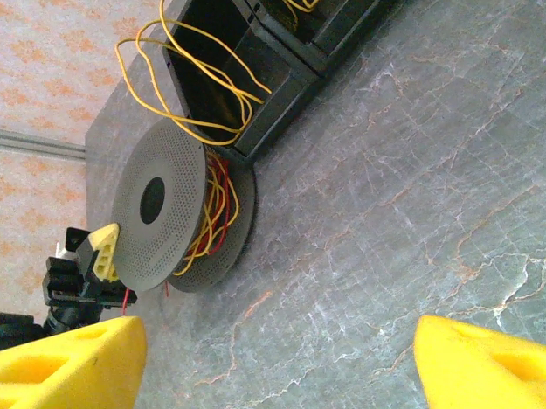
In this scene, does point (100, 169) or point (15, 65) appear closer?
point (15, 65)

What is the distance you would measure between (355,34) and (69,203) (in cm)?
84.7

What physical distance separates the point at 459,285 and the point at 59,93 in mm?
821

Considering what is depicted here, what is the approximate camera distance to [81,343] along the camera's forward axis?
7.5 centimetres

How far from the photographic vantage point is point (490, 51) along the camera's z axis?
8.66 inches

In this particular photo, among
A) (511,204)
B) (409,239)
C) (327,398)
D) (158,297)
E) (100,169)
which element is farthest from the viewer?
(100,169)

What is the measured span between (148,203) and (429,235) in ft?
1.007

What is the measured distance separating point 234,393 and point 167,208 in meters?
0.216

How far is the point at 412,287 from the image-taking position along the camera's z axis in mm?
244

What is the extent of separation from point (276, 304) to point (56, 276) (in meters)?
0.267

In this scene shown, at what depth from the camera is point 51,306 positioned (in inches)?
15.26

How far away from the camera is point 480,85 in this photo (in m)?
0.222

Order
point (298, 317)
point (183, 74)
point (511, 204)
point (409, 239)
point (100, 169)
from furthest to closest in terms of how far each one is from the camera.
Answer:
point (100, 169) → point (183, 74) → point (298, 317) → point (409, 239) → point (511, 204)

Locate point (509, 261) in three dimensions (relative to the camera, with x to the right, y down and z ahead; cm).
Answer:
(14.3, 3.5, 20.3)

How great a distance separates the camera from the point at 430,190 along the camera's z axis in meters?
0.240

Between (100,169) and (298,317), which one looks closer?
(298,317)

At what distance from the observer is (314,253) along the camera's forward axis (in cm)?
31.2

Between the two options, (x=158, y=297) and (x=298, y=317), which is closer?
(x=298, y=317)

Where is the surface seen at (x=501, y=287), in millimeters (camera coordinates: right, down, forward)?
(139, 51, 205)

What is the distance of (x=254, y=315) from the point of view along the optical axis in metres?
0.362

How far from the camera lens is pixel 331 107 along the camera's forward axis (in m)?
0.311

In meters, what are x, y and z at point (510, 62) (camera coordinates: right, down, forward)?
(0.150, -0.090, 0.211)

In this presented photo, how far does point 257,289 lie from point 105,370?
0.962 ft
